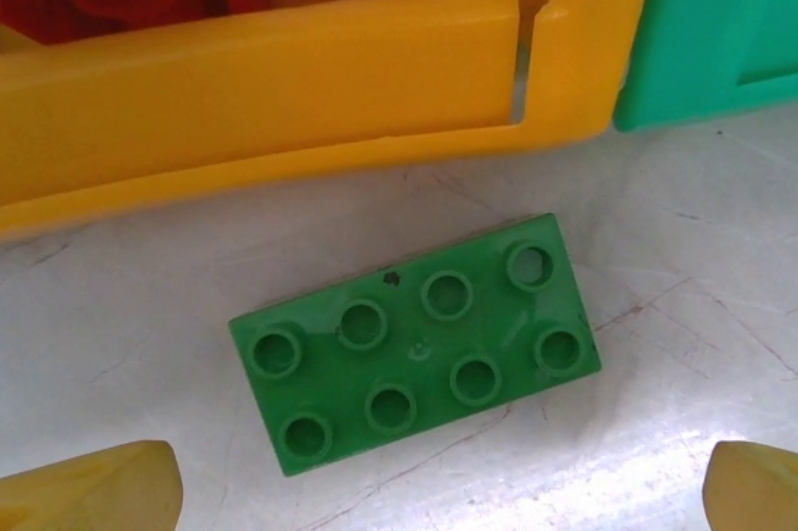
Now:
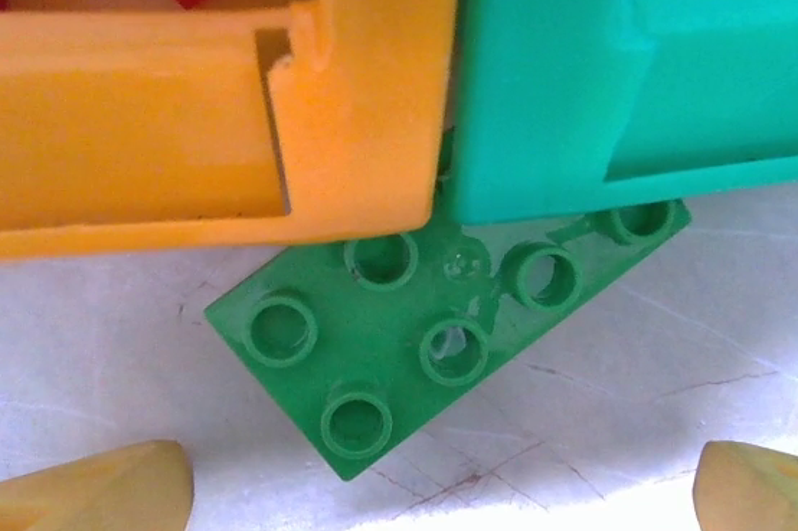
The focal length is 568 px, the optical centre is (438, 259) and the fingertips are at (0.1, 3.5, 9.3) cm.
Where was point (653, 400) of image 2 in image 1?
[782, 240]
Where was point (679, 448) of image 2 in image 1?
out of view
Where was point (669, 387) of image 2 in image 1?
[794, 229]
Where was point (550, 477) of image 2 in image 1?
[699, 307]
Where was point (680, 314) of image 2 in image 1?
out of view
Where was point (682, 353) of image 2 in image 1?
out of view
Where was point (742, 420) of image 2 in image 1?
out of view
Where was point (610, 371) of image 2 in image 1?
[743, 216]
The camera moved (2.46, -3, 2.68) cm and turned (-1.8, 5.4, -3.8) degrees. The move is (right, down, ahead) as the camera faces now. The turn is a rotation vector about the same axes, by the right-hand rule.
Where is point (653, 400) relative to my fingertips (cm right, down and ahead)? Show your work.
In image 1: (782, 240)
Lens distortion: small
Corrected for the turn = (782, 240) rotated by (1.8, -5.4, 3.8) degrees = (714, 244)
Disparity in y = 244 - 400 = -156 px
Pixels from centre = 244 - 259 = -15 px
Depth = (focal length * move down - pixels from centre * move ahead) / disparity = (568 * (-3) - (-15) * 2.68) / (-156) = (-1704 - (-40.2)) / (-156) = -1663.8 / (-156) = 10.7 cm
Right of the camera = (x - centre x) * depth / focal length = (653 - 438) * 10.7 / 568 = 4.1 cm
Down from the camera = (y - centre y) * depth / focal length = (400 - 259) * 10.7 / 568 = 2.7 cm
Offset = (right, down, depth) - fingertips = (4.1, 2.7, 10.7) - (0.1, 3.5, 9.3) = (4.0, -0.8, 1.4) cm
Would the fingertips close on that exact spot? no
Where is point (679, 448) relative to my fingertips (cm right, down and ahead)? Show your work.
In image 1: out of view, so can't triangulate
Depth ≈ 10.7 cm
Right of the camera = (x - centre x) * depth / focal length = (679 - 438) * 10.7 / 568 = 4.5 cm
Down from the camera = (y - centre y) * depth / focal length = (448 - 259) * 10.7 / 568 = 3.6 cm
Offset = (right, down, depth) - fingertips = (4.5, 3.6, 10.7) - (0.1, 3.5, 9.3) = (4.4, 0.1, 1.4) cm
Would the fingertips close on that exact spot? maybe
